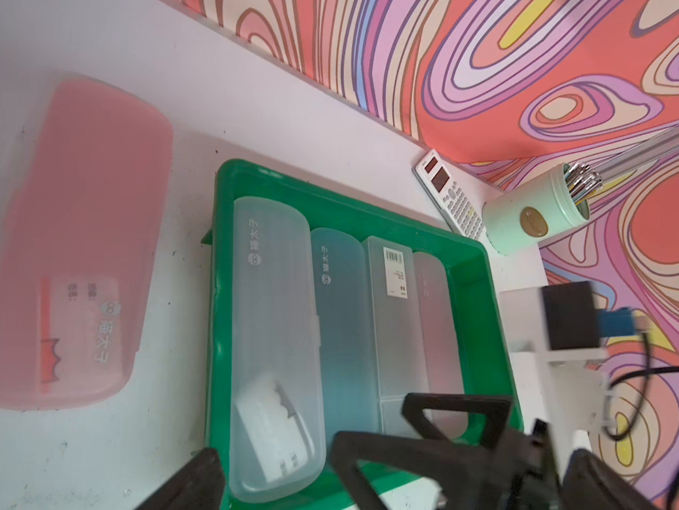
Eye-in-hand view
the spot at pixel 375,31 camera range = 45.1 centimetres
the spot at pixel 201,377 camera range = 28.5 centimetres
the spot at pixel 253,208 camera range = 31.1 centimetres
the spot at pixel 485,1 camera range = 42.2 centimetres
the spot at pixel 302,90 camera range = 46.0 centimetres
